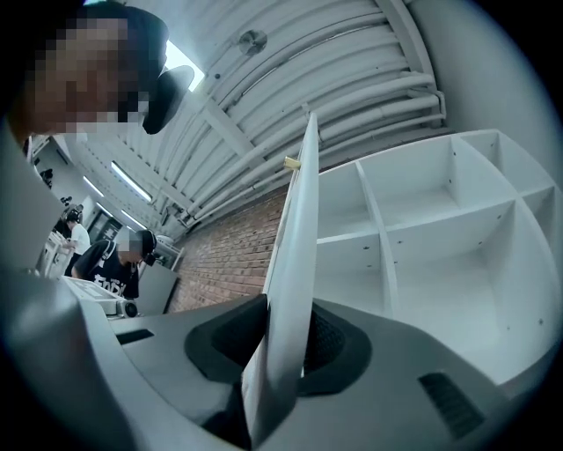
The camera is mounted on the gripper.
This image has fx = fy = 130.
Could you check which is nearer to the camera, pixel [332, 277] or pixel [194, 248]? Pixel [332, 277].
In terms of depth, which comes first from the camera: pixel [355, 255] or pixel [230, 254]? Pixel [355, 255].
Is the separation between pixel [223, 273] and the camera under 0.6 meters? No.
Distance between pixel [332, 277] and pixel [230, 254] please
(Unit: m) About 0.99 meters.
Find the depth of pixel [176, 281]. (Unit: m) About 1.79 meters.
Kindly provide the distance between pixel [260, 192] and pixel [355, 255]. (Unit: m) About 1.33 meters.
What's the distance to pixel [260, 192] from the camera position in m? About 1.49 meters.
